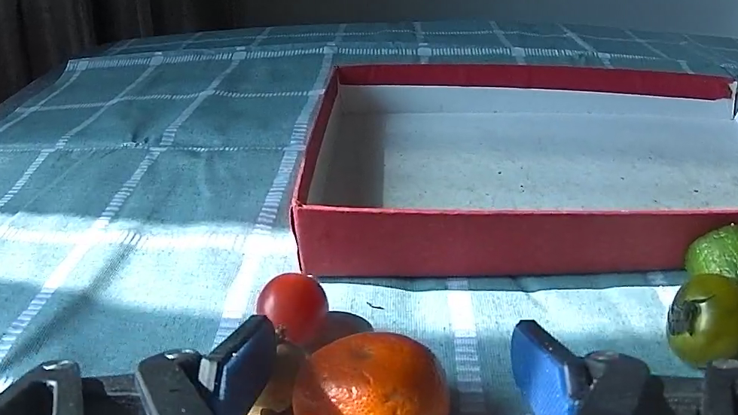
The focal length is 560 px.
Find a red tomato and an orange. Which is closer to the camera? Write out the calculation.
Red tomato: pixel (291, 300), depth ≈ 19.0 cm
Orange: pixel (371, 396), depth ≈ 13.8 cm
Comparison: 13.8 < 19.0
Closer to the camera: orange
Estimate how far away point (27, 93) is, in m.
0.480
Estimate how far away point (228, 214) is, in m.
0.273
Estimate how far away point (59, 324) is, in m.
0.194
